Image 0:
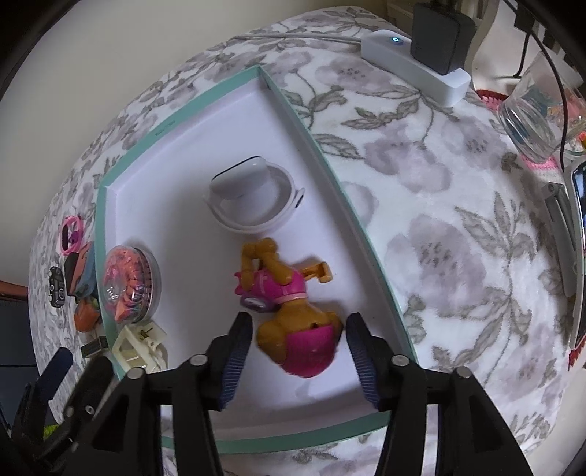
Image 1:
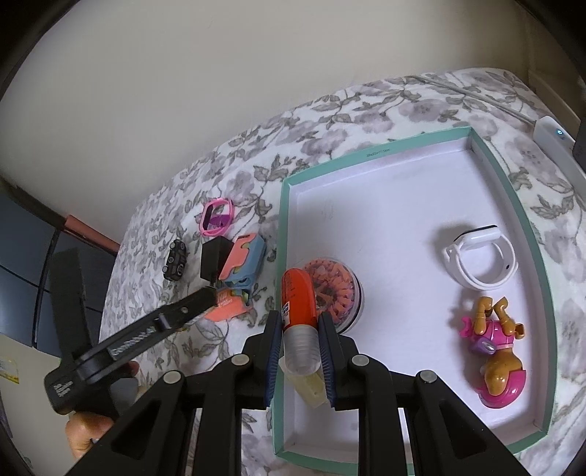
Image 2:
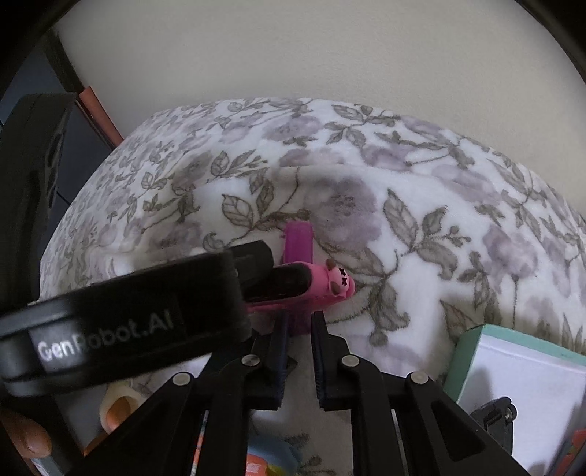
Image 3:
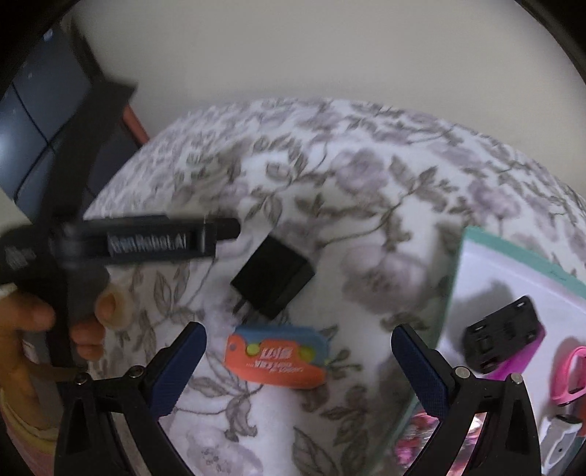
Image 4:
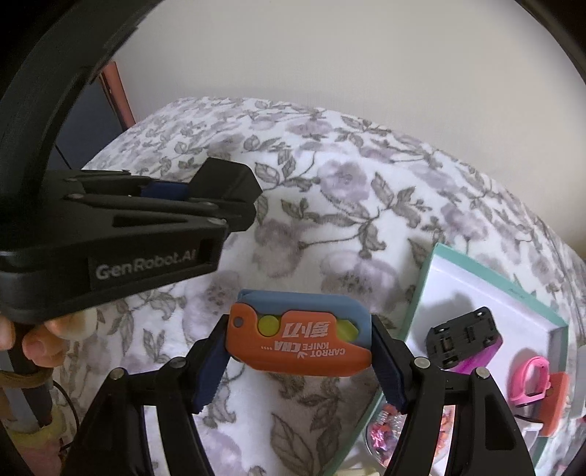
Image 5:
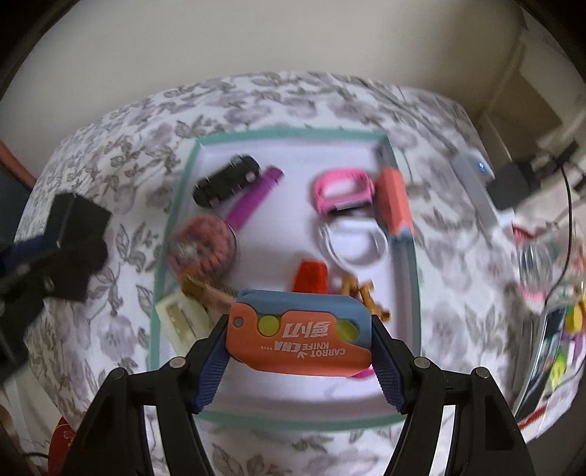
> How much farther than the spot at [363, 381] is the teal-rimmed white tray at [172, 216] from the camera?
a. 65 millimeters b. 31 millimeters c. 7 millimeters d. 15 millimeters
b
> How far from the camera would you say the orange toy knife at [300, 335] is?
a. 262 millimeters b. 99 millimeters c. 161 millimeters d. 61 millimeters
b
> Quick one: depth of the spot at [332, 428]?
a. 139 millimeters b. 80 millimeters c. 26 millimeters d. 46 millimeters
a
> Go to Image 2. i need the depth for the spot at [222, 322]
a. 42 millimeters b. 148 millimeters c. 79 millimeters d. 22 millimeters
a
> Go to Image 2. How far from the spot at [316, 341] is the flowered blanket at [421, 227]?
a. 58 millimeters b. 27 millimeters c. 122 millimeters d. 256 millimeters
c
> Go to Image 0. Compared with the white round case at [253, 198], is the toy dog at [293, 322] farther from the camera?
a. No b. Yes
a
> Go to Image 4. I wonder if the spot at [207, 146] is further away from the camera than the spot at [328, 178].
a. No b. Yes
b
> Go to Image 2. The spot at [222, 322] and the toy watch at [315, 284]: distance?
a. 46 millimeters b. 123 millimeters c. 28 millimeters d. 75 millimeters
d
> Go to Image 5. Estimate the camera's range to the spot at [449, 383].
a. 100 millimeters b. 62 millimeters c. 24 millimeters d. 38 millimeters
b
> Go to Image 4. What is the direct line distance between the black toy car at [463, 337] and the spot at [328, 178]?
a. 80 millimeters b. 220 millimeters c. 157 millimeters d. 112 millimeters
b
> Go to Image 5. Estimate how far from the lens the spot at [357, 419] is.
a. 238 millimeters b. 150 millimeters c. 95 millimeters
b
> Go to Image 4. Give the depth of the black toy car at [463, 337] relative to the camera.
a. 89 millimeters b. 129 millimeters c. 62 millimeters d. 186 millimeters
b
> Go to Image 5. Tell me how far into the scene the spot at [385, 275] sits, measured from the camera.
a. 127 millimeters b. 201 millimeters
b
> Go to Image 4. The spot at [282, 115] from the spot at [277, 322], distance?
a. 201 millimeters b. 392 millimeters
b
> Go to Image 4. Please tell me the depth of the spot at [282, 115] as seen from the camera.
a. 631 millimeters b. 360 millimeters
b
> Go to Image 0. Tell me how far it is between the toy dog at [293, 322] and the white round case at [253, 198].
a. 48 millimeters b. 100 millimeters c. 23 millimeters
b
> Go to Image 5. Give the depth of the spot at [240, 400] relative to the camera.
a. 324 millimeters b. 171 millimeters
b
